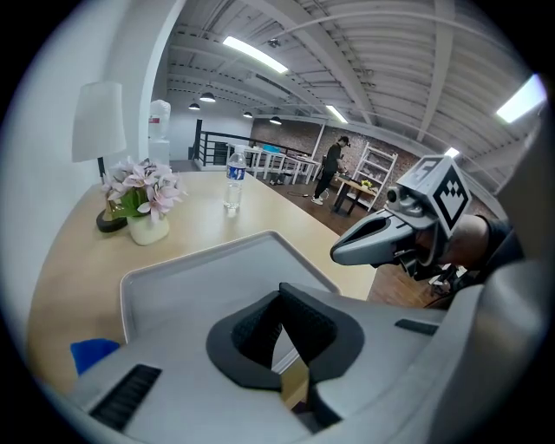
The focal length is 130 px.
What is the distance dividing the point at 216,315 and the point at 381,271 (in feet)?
7.409

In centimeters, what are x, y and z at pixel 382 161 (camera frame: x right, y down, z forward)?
(363.9, -203.5, 364.7)

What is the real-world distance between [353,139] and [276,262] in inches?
228.47

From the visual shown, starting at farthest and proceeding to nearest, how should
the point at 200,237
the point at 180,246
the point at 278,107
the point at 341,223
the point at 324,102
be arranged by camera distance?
the point at 278,107
the point at 324,102
the point at 341,223
the point at 200,237
the point at 180,246

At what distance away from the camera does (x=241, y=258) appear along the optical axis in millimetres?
296

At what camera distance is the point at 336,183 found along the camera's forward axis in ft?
15.306

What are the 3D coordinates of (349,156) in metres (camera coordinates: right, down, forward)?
(2.709, -2.445, 4.413)

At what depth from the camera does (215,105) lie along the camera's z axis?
13.461 ft

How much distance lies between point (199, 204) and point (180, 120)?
565.9 centimetres

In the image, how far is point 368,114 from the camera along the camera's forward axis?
111.28 inches

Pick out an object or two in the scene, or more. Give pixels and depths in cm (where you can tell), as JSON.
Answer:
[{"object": "cloth", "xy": [93, 352]}, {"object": "tray", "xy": [200, 282], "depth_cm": 21.9}]

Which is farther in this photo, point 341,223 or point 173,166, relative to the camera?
point 173,166

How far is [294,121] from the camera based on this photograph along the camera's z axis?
5.391 m

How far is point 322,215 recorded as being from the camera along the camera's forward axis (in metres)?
2.652

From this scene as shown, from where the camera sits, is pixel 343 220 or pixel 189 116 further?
pixel 189 116

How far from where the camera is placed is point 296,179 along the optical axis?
4414 millimetres

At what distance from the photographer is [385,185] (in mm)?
3654

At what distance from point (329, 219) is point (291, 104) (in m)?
5.068
